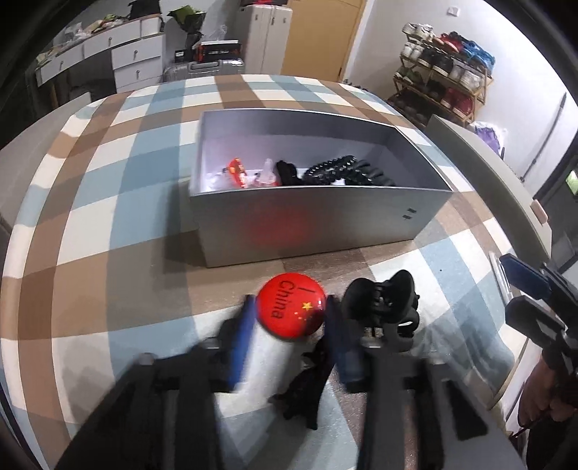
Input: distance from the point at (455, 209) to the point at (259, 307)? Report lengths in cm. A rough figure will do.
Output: 28 centimetres
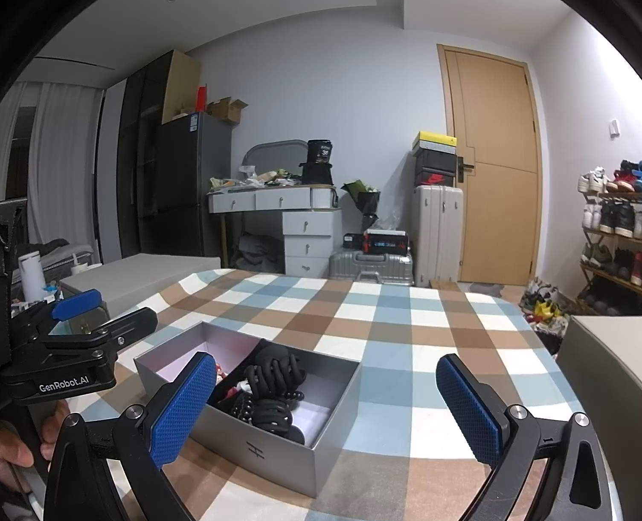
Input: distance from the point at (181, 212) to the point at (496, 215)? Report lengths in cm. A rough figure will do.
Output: 257 centimetres
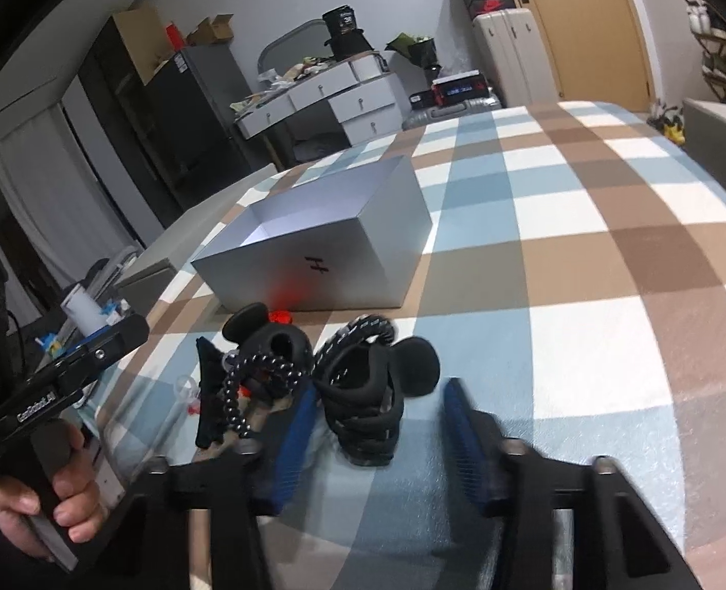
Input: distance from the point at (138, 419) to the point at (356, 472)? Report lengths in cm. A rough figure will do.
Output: 24 centimetres
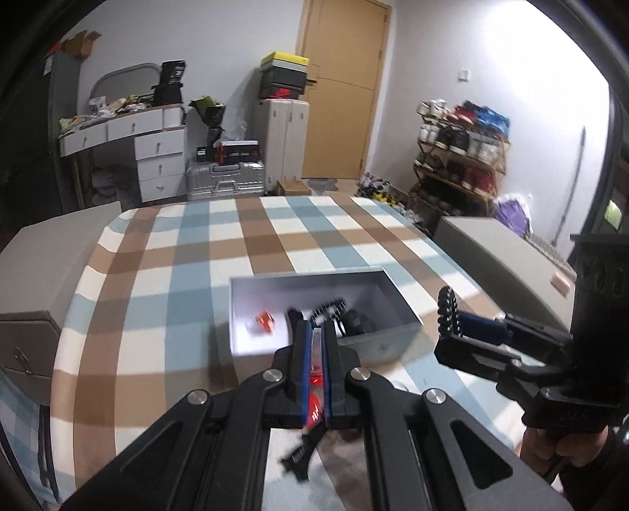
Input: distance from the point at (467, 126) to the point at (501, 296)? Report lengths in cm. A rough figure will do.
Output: 130 centimetres
